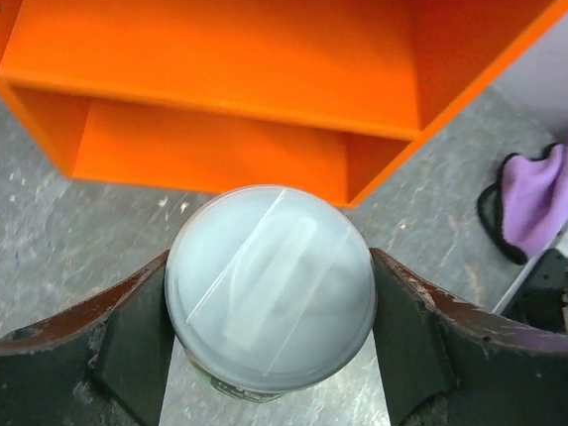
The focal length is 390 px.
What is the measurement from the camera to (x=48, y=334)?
74 mm

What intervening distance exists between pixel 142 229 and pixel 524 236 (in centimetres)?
48.4

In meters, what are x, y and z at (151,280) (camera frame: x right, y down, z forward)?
(-0.038, 0.020, 0.111)

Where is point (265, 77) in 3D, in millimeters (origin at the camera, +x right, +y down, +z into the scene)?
(-15, -108, 306)

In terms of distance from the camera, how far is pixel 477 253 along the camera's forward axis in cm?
51.2

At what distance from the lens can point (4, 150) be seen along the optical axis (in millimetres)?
432

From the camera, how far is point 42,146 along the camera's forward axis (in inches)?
14.37

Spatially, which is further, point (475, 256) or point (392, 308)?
point (475, 256)

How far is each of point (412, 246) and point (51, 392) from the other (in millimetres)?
478

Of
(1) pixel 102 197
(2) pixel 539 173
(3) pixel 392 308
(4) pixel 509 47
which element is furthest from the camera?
(2) pixel 539 173

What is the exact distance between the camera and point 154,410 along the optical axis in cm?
11.3

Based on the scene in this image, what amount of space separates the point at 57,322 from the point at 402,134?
0.294m

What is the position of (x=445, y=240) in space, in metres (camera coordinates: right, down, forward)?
(0.212, 0.036, 0.509)

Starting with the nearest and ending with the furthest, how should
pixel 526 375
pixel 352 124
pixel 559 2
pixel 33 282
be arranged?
pixel 526 375
pixel 559 2
pixel 352 124
pixel 33 282

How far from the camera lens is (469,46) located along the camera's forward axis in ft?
0.867

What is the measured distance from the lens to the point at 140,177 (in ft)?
1.450

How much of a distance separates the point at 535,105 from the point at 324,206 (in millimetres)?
686

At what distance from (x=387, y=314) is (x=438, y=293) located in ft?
0.083

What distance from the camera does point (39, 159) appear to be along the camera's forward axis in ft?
1.435

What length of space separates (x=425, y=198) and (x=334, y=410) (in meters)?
0.290

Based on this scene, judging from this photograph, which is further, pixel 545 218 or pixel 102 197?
pixel 545 218

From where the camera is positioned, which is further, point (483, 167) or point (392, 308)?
point (483, 167)

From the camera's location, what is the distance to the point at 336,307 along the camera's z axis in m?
0.121
